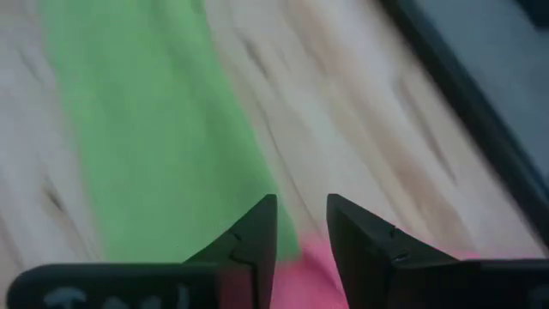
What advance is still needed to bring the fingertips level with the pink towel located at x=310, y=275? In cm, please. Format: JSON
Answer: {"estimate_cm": 3.5}
